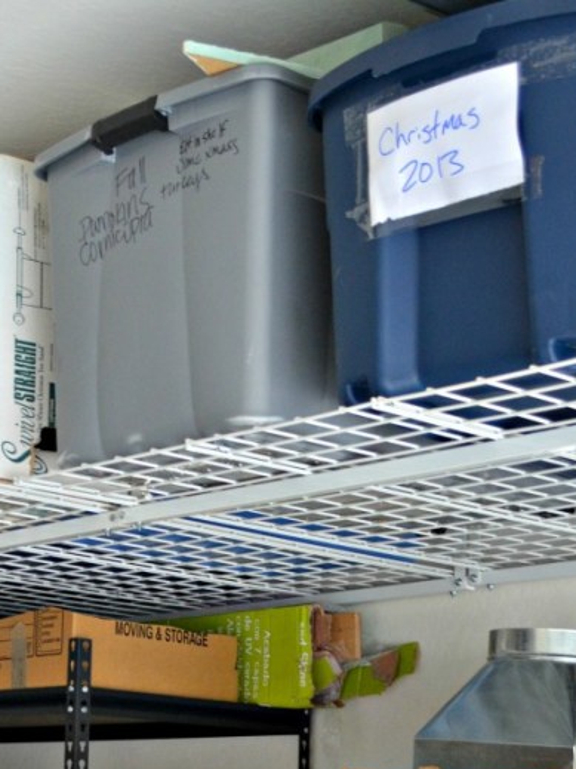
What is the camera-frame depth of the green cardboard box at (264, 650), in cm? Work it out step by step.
Opposite edges: (176, 627), (352, 612)
Actual size across the line of sight: about 33.9 cm
Size in the image = sqrt((352 - 176)^2 + (627 - 612)^2) = 177 px
Focal length: about 1520 px
Depth = focal length * actual size / size in the image = 1520 * 33.9 / 177 = 291.1 cm
